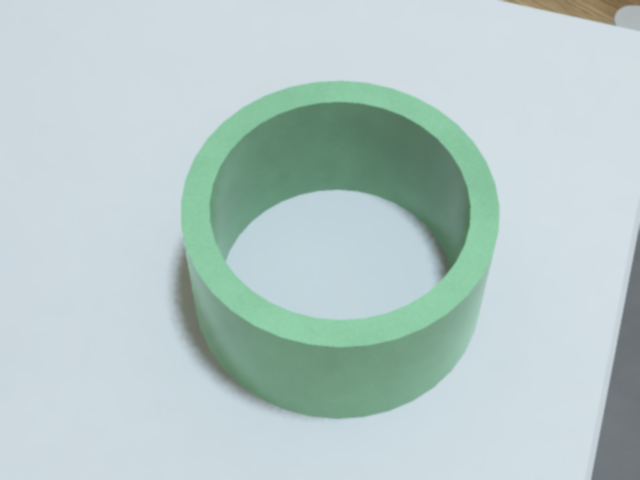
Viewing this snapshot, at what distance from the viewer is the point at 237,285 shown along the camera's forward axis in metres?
0.339

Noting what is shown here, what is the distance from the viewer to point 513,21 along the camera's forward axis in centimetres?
45.5

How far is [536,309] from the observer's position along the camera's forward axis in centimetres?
39.0

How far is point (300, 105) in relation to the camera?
37.3cm

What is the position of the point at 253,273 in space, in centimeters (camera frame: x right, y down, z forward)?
(-2.2, 1.1, 39.7)

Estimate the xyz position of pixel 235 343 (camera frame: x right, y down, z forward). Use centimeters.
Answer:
(-2.4, 3.0, 35.2)

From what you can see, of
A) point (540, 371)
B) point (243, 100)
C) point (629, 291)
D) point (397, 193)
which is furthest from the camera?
point (629, 291)

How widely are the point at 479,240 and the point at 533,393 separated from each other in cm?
5.8

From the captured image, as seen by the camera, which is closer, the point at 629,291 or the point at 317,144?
the point at 317,144

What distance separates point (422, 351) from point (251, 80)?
14.1cm

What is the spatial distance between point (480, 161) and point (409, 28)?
10.8 centimetres

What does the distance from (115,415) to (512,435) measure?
12.1 cm

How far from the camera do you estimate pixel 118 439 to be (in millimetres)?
366

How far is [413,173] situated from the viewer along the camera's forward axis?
0.391 m

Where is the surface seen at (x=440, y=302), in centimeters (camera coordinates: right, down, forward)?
(3.3, 1.7, 33.6)

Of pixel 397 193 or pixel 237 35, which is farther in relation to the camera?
pixel 237 35

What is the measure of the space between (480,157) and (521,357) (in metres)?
0.066

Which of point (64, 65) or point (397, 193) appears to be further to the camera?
point (64, 65)

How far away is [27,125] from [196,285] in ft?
0.374

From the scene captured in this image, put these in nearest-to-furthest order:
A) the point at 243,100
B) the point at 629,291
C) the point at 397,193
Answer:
the point at 397,193 < the point at 243,100 < the point at 629,291

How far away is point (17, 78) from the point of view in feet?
1.444

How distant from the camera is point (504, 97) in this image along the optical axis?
436 millimetres

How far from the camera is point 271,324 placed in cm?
33.3
